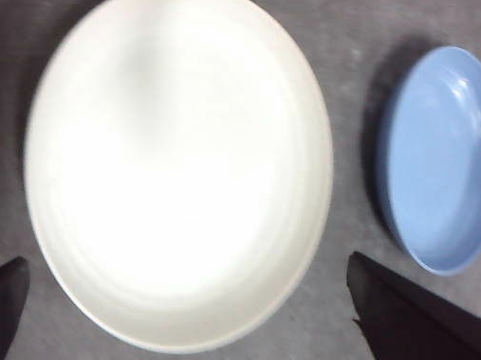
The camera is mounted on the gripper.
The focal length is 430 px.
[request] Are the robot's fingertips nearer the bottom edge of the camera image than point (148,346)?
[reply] no
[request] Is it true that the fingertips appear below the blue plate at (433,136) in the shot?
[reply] yes
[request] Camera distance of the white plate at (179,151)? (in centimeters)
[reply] 26.3 cm
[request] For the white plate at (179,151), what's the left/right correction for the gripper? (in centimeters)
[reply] left by 0.7 cm
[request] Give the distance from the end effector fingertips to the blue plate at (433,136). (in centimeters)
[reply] 36.1 cm
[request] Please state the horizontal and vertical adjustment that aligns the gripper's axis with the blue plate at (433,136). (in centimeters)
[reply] right by 22.4 cm / down by 4.6 cm
